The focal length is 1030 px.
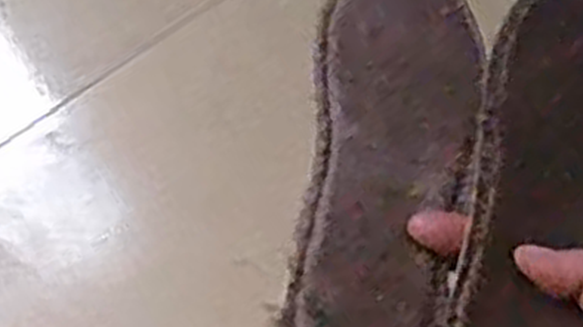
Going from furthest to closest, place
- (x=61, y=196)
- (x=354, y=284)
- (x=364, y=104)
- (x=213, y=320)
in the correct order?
(x=61, y=196)
(x=213, y=320)
(x=364, y=104)
(x=354, y=284)

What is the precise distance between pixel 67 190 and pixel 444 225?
0.45 m

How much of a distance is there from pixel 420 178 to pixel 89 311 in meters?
0.39

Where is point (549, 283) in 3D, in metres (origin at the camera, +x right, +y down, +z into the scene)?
(0.095, 0.045, 0.373)

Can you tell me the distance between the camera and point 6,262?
776 mm

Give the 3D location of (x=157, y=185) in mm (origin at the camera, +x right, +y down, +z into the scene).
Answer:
(-98, 16, 774)

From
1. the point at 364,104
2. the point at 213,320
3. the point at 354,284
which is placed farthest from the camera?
the point at 213,320

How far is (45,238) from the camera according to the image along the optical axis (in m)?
0.78

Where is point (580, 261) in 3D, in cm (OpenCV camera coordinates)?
(10.7, 3.6, 37.1)

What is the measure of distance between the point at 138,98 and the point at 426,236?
448mm

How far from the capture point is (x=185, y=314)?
72.9 cm

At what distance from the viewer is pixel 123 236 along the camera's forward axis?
2.512ft

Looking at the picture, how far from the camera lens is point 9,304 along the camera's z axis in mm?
761

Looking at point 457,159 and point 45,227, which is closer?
point 457,159

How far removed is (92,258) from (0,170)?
113mm

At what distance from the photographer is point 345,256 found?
1.312 feet

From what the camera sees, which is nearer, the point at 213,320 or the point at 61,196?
the point at 213,320

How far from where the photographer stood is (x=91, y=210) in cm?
78.0

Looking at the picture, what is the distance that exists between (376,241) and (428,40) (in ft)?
0.38

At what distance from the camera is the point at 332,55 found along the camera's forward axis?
1.523 feet

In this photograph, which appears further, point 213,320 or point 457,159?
point 213,320

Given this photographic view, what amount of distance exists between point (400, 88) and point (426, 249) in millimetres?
82

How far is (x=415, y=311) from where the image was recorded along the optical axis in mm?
390
